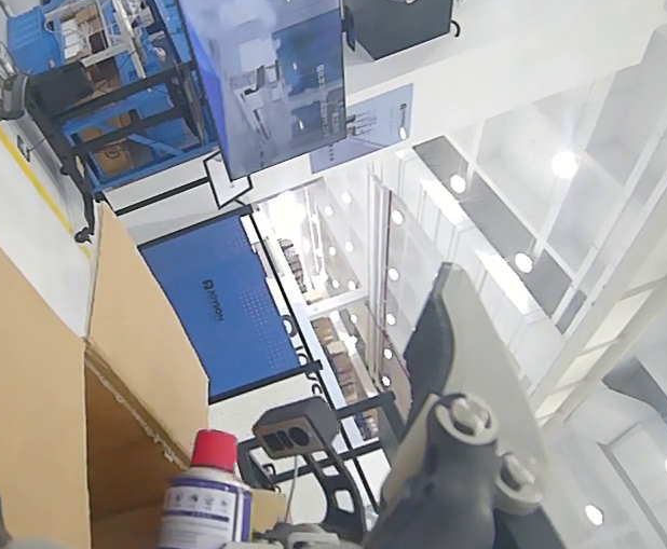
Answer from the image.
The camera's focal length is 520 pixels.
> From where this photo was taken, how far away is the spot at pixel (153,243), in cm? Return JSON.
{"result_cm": 396.0}
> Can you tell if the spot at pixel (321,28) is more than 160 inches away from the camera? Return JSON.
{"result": false}
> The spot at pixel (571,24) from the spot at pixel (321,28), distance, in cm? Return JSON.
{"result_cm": 203.3}
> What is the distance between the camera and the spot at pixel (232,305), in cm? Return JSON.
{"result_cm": 377.7}
